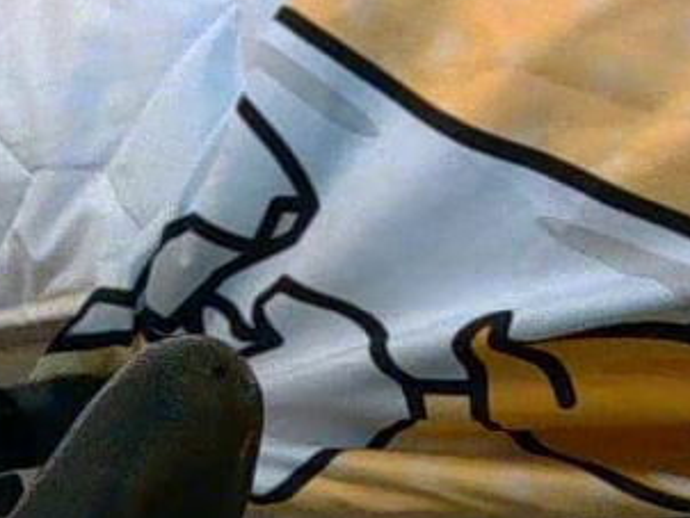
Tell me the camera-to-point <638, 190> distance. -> That's 225mm.
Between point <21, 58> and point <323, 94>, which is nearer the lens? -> Point <323, 94> is the nearer one.
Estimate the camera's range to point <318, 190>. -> 289mm.
